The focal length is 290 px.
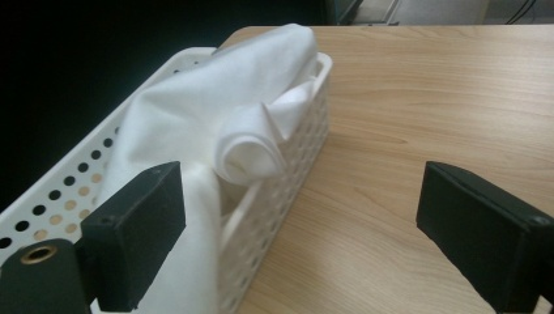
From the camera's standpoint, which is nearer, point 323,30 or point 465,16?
point 323,30

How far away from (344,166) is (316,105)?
0.202 ft

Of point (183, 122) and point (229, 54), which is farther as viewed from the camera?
point (229, 54)

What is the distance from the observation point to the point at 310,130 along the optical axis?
21.7cm

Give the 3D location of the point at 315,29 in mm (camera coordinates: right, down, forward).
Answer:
(56, -182, 406)

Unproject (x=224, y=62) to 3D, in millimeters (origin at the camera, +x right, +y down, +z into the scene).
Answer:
(-31, -55, 165)

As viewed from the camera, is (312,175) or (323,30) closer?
(312,175)

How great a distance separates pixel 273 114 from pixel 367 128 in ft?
0.444

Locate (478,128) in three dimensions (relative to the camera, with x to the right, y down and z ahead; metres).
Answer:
(0.165, -0.023, 0.230)

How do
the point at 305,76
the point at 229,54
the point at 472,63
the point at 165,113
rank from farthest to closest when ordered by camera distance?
the point at 472,63
the point at 305,76
the point at 229,54
the point at 165,113

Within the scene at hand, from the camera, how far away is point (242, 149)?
5.07 inches

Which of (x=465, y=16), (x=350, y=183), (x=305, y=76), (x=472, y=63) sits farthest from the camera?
(x=465, y=16)

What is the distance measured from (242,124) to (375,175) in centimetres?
14.2

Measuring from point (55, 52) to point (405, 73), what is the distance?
474 millimetres

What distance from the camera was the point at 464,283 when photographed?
167 millimetres

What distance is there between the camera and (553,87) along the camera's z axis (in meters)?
0.235

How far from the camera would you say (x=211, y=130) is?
6.17 inches

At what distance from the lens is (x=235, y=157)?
0.132 m

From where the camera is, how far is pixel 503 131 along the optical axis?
0.222m

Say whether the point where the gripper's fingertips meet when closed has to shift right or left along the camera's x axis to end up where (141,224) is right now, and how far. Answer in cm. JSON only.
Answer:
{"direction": "left", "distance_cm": 4.1}

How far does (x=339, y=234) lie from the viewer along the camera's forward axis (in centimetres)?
20.7

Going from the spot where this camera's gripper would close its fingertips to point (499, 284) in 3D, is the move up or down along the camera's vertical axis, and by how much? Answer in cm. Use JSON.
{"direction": "down", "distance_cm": 2.2}

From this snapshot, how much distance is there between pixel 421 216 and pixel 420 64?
0.859 ft

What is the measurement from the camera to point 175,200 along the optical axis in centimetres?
8.4

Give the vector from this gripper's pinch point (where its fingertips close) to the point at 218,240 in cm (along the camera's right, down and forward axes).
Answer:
(-3.7, 3.4, 2.7)

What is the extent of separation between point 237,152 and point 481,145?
19.9 centimetres

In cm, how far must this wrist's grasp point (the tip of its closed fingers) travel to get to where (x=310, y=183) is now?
13.1
